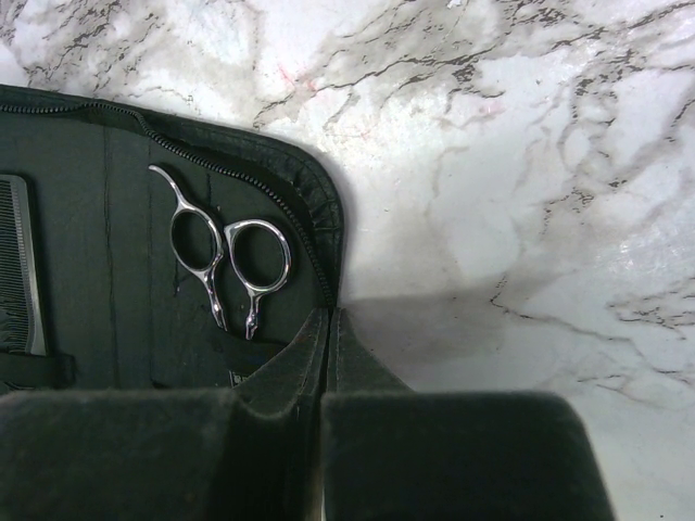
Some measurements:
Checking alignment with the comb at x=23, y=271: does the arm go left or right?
left
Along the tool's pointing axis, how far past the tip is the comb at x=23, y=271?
0.041 m
